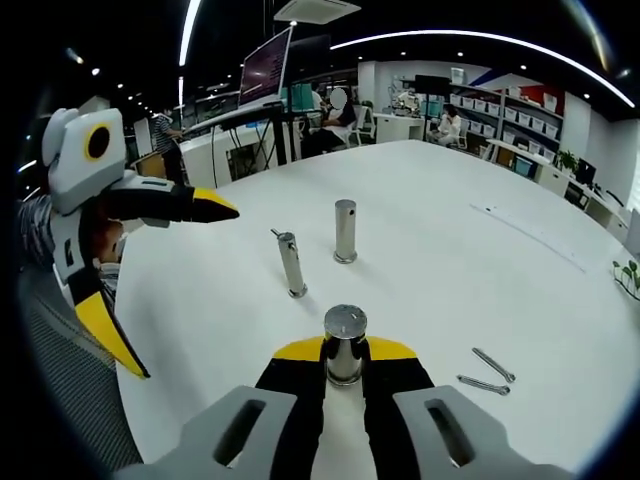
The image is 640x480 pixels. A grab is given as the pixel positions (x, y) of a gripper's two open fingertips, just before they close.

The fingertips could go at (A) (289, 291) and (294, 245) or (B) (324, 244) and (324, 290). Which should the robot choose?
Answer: A

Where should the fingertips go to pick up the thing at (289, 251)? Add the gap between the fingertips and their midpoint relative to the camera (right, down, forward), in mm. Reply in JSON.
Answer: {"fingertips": [[265, 262], [320, 270]], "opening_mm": 49, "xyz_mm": [-34, 19, 174]}

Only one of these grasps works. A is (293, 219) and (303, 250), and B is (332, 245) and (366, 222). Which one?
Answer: B

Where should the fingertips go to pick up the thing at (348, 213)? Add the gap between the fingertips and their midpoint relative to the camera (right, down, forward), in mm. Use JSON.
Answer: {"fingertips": [[322, 232], [368, 230]], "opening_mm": 45, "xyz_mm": [13, -12, 210]}

